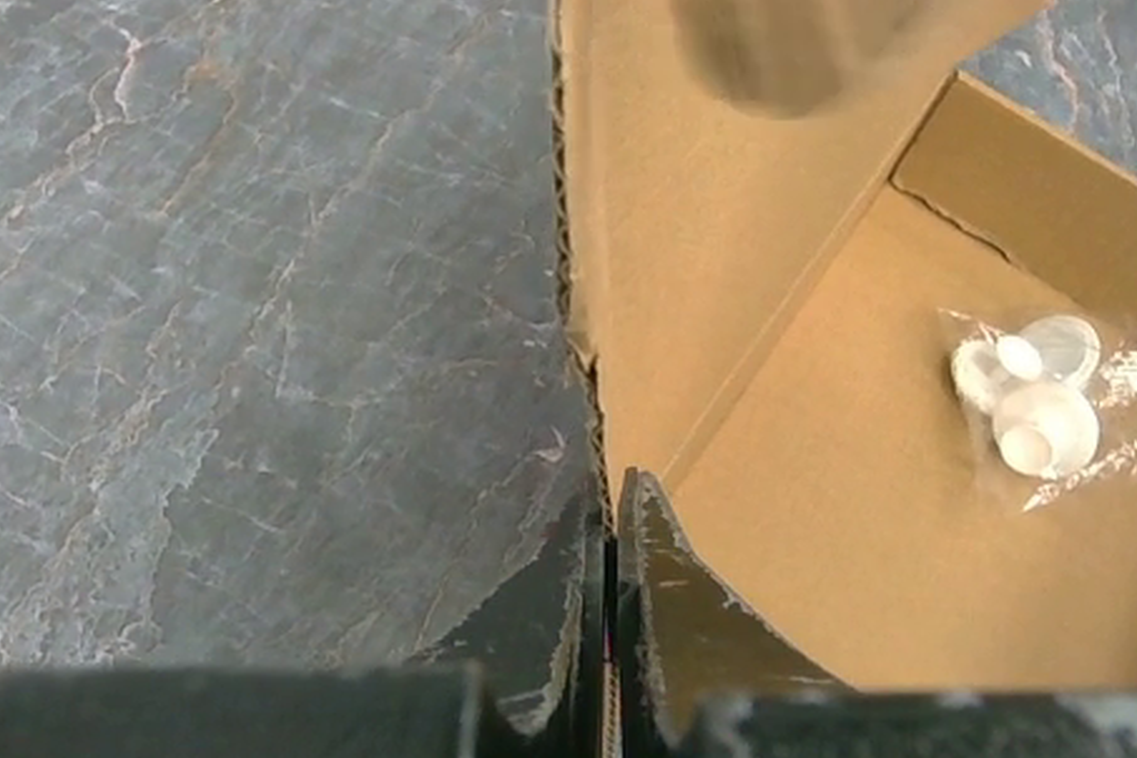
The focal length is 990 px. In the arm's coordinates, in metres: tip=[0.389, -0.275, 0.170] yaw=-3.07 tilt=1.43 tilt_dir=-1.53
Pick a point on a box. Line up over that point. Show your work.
Box: at (872, 535)
Going straight down, the gripper lands at: (520, 729)
Error right in the image: about 0.116 m
Error up in the image: about 0.069 m
Image right, in the arm's axes = (cos(yaw), sin(yaw)) = (cos(-3.07), sin(-3.07)) = (-0.997, -0.072)
Image up, in the arm's axes = (-sin(yaw), cos(yaw)) = (0.072, -0.997)
Move = error right * image right + error up * image up = 0.116 * (-0.997, -0.072) + 0.069 * (0.072, -0.997) = (-0.111, -0.077) m
New position = tip + move = (0.389, -0.275) + (-0.111, -0.077) = (0.278, -0.352) m
Length of the move = sqrt((-0.111)^2 + (-0.077)^2) = 0.135 m
Lined up before the move (within 0.02 m)? 0.135 >= 0.02, so no
